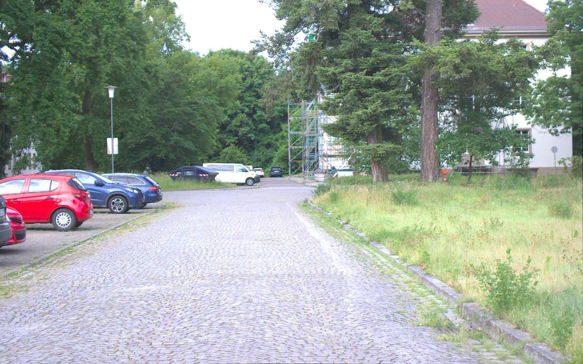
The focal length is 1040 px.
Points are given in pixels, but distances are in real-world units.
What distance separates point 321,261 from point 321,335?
7411 millimetres

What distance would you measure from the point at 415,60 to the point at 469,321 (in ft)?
144

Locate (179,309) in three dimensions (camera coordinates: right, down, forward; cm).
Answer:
(-121, 143, 1142)

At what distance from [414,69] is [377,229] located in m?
27.0

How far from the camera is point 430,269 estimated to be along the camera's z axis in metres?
14.6

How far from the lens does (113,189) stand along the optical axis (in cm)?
3736

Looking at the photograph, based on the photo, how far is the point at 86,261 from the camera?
18.0m

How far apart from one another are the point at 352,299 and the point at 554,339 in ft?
13.2

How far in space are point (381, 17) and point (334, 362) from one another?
136 feet

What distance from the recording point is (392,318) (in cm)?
1103

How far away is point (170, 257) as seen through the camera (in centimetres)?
1782

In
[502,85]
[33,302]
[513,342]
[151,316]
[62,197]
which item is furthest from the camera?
[502,85]

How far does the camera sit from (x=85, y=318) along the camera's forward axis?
11.0 m

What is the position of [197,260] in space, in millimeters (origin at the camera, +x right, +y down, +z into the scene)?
(-1509, 1344, 17100)

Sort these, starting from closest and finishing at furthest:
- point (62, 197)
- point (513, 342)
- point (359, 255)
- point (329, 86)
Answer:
point (513, 342) → point (359, 255) → point (62, 197) → point (329, 86)

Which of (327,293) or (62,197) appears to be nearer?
(327,293)

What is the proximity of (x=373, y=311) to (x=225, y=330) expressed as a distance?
2118mm

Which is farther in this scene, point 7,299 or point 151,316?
point 7,299

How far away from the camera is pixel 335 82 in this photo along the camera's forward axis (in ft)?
161

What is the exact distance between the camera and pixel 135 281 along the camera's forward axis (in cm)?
1448

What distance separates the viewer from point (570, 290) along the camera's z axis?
10.6 meters

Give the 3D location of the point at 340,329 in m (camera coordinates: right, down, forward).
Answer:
(0.50, 1.45, 10.07)

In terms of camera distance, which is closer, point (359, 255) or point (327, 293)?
point (327, 293)
